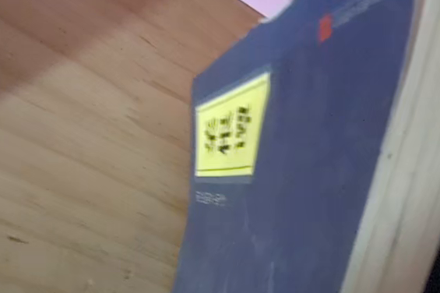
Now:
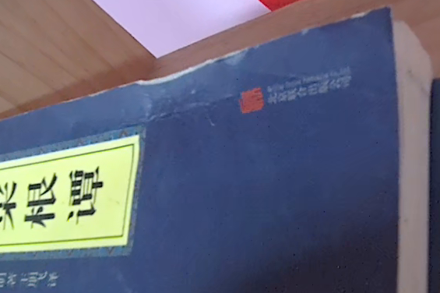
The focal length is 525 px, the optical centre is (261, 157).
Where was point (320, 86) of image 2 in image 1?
moved
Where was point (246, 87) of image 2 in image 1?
moved
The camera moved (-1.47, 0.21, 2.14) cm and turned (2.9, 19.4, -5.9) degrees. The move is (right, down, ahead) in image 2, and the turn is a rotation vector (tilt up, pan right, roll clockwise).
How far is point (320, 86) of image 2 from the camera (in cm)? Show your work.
Same point in image 1: it moved, so can't triangulate
Depth ≈ 11.2 cm
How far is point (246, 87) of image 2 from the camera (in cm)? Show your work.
Same point in image 1: it moved, so can't triangulate
Depth ≈ 12.6 cm
